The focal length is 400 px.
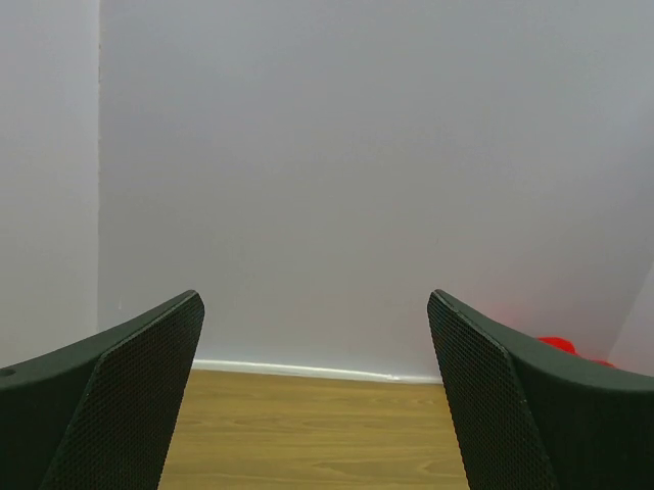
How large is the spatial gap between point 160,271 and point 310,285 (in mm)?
294

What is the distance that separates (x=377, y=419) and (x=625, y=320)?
27.31 inches

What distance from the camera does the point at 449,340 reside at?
0.127 metres

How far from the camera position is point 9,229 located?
0.462 meters

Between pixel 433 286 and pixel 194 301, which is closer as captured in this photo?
pixel 194 301

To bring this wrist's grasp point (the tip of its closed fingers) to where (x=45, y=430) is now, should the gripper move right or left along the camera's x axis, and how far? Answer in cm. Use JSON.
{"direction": "left", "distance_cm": 4.3}

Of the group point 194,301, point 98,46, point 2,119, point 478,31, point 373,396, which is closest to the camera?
point 194,301

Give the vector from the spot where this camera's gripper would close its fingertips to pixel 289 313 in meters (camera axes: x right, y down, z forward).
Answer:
(-0.077, 0.115, 0.691)

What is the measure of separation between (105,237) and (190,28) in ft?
1.313

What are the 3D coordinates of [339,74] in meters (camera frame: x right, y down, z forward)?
(0.018, -0.313, 0.709)

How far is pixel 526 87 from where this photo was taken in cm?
76.4

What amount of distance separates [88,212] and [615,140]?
1.035m

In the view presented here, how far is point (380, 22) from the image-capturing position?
692 mm

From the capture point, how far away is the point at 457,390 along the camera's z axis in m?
0.119

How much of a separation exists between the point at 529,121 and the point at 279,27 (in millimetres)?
510

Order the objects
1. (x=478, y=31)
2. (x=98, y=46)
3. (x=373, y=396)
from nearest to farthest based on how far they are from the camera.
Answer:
(x=98, y=46)
(x=478, y=31)
(x=373, y=396)

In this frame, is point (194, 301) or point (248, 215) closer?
point (194, 301)

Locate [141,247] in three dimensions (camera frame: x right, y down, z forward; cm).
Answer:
(-35.6, -0.5, 75.4)

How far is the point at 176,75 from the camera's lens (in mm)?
673

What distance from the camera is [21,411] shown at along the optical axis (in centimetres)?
6.4

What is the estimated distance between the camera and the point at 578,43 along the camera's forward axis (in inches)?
29.65

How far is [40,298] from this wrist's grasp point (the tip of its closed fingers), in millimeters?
566

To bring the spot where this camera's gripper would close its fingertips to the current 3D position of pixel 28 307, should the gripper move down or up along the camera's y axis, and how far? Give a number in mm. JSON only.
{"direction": "down", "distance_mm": 58}

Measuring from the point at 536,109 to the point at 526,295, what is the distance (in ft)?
1.336

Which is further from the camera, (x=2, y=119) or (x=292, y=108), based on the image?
(x=292, y=108)

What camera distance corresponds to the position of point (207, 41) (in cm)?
66.4

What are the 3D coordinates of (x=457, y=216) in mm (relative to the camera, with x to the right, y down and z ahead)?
(265, -69, 830)
